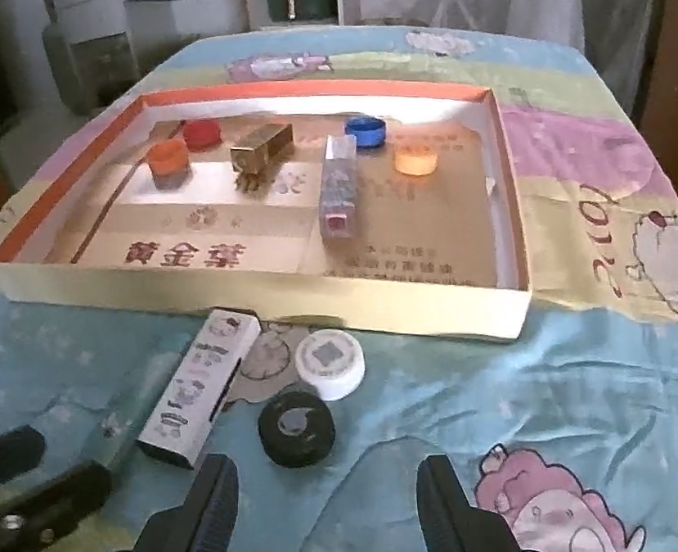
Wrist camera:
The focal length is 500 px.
Query: More than 10 centimetres between the camera and the white cap at pixel <330, 362>? Yes or no?
Result: Yes
Query: Which of the gold box at pixel <263, 149> or the white cartoon-printed box at pixel <202, 386> is the shorter distance from the camera?
Result: The white cartoon-printed box
Query: Using depth, how far is the spot at pixel <231, 60> from the white cartoon-printed box at pixel <202, 386>?
Result: About 47.6 centimetres
Query: How far into the scene is the spot at pixel <231, 60>, counting from the camera?
Result: About 56.1 centimetres
Query: Tell me the distance from the camera to the spot at pixel <520, 257>.
Result: About 22.6 centimetres
Query: What distance separates the shallow cardboard tray at pixel <259, 296> from the camera?
Result: About 23.0 centimetres
